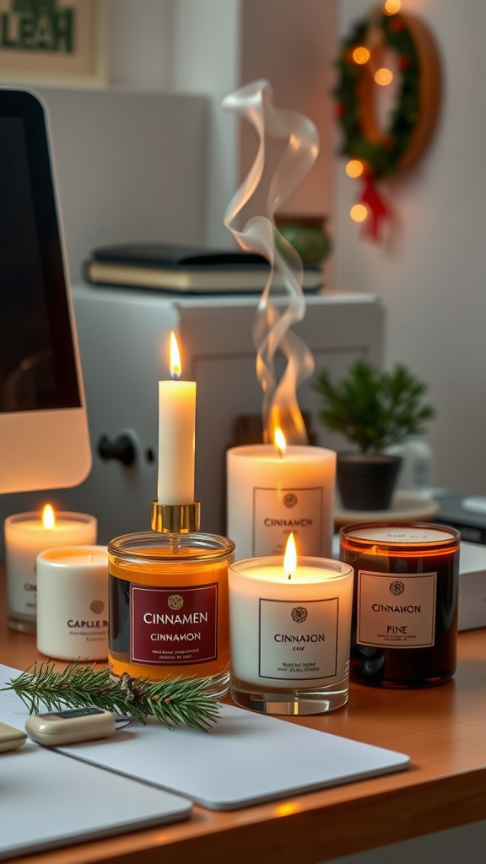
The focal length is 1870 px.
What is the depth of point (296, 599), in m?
1.041
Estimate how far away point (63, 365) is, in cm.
129.2
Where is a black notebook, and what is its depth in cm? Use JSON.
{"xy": [185, 268], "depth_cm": 150.4}
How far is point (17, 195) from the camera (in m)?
1.288
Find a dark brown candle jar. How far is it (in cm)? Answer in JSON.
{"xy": [402, 602], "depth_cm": 109.6}
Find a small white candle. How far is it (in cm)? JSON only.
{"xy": [176, 435], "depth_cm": 108.1}
